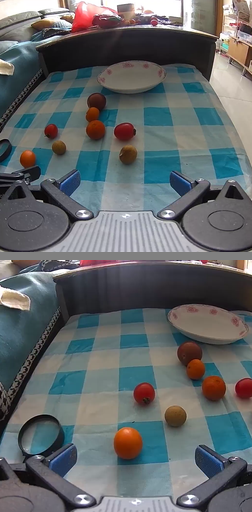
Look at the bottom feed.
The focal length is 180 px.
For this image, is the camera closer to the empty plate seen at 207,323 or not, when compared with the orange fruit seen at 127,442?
no
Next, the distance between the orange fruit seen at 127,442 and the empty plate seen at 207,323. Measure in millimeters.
around 351 mm
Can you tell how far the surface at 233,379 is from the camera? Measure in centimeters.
around 25.7 cm
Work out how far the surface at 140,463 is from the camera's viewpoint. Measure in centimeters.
around 18.0 cm
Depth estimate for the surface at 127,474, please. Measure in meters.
around 0.172 m
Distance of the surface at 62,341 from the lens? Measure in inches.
around 15.4 in
